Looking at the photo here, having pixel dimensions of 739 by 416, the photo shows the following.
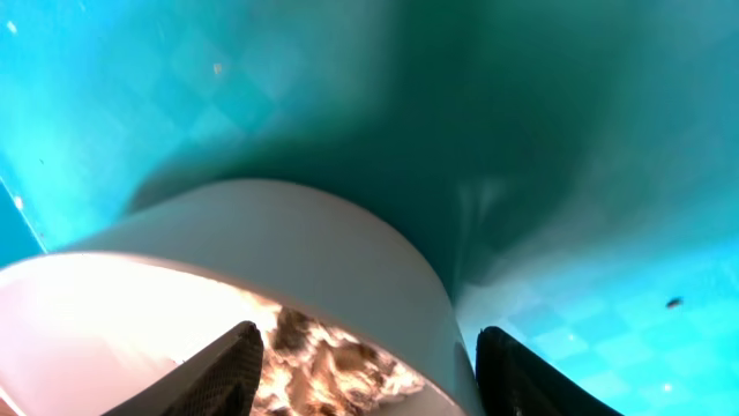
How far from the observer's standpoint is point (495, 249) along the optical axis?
0.326 ft

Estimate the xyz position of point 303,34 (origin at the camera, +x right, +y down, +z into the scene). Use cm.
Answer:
(-1.4, -3.8, 8.0)

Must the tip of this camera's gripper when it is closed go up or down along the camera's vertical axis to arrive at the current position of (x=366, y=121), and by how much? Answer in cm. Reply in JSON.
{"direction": "up", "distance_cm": 5.4}

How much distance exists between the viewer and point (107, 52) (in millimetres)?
91

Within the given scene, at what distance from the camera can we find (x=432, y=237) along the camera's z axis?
0.10m

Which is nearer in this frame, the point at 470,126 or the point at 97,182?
the point at 470,126

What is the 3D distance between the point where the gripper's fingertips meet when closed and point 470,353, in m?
0.04

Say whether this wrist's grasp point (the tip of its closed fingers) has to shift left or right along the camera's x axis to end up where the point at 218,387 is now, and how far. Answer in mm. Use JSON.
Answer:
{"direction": "left", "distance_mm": 28}

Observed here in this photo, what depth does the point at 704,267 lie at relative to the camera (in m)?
0.09

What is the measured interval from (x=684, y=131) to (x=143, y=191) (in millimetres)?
138

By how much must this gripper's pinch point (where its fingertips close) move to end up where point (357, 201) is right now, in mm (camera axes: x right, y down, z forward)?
(-2, -36, 4)

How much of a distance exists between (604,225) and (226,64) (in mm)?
97

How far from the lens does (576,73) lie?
0.243 ft

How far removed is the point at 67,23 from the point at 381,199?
0.284ft

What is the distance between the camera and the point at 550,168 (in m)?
0.09

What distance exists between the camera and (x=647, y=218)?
3.43 inches

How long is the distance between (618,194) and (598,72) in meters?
0.03

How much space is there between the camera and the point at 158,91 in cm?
9.4

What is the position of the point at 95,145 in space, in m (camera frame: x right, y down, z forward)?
(-0.079, -0.018, 0.106)

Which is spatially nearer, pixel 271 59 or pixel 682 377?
pixel 271 59

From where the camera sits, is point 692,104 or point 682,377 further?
point 682,377

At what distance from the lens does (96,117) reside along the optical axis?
10.1 cm

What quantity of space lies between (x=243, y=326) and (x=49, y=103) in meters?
0.08

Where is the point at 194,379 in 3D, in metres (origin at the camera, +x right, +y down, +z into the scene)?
(-0.030, 0.029, 0.064)

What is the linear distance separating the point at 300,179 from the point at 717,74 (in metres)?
0.09
